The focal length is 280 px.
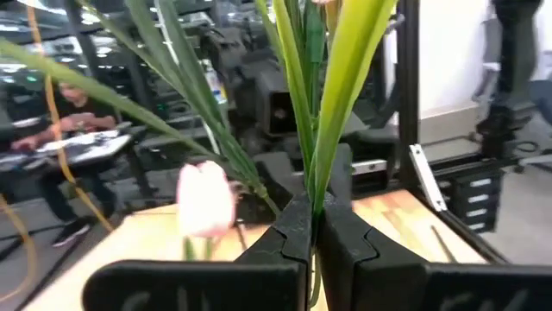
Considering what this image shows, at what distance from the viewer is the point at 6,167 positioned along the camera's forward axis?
163.2cm

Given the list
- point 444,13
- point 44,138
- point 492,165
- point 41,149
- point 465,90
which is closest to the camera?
point 492,165

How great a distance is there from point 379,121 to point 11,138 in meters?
3.550

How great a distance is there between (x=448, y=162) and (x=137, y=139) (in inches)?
74.30

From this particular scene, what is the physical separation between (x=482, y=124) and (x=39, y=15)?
363.4 cm

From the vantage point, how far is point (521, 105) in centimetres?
63.2

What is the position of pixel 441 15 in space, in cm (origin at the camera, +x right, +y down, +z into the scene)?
(160.2, -140.1, 272.1)

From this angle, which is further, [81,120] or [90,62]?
[90,62]

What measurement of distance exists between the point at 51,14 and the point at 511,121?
3.614m

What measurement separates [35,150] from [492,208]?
8.055ft

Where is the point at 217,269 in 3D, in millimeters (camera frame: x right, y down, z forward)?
(-8, 14, 35)

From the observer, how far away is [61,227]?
2.277 meters

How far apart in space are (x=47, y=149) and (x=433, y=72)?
3486 millimetres

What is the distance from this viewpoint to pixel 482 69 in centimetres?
287.7

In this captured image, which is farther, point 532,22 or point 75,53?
point 75,53

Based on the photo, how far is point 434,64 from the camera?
291.2cm

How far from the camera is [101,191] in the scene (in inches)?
85.65

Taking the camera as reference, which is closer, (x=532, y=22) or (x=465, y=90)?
(x=532, y=22)

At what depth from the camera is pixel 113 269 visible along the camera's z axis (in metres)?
0.035

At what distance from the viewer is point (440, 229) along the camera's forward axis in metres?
0.531

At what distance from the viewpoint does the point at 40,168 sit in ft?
5.212

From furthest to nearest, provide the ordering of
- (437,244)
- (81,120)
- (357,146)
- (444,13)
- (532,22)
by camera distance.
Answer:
(444,13), (81,120), (532,22), (437,244), (357,146)

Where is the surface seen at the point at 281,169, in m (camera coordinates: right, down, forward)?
(0.002, 0.008, 0.206)
